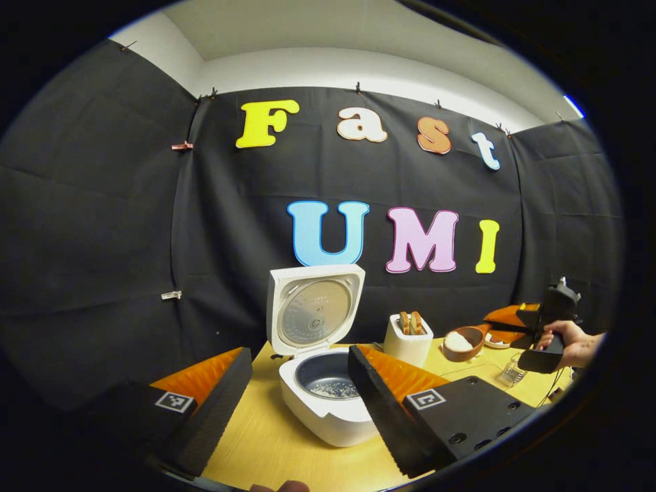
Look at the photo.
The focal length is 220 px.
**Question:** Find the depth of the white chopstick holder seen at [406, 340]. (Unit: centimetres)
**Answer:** 57.3

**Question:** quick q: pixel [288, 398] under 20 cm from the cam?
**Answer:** nope

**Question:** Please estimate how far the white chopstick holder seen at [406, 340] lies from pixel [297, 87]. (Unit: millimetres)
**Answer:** 1297

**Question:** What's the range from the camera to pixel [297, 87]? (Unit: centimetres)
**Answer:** 82.2

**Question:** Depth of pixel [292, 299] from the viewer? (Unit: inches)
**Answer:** 16.8

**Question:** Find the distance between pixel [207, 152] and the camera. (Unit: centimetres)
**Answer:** 78.1

